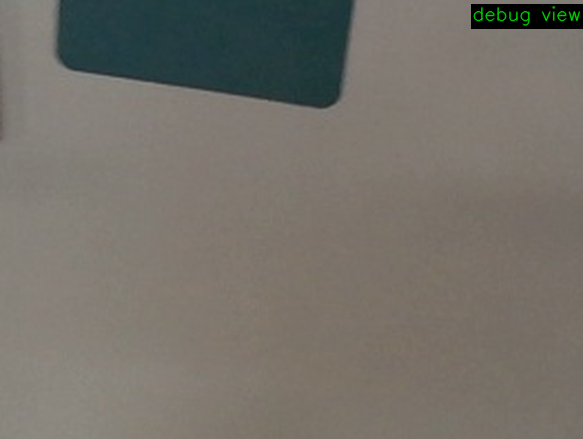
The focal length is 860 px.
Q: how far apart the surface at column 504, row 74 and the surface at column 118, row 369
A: about 0.304 m
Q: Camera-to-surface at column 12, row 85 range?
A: about 0.508 m
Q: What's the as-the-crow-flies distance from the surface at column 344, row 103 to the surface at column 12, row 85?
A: about 0.193 m
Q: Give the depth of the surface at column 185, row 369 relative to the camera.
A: about 0.560 m
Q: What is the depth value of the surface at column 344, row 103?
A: about 0.490 m
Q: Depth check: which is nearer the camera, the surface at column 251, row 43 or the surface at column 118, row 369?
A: the surface at column 251, row 43
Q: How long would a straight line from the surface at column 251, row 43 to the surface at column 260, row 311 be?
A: about 0.166 m
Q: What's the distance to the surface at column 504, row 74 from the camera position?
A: about 0.475 m
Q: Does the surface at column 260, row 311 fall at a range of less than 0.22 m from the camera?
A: no
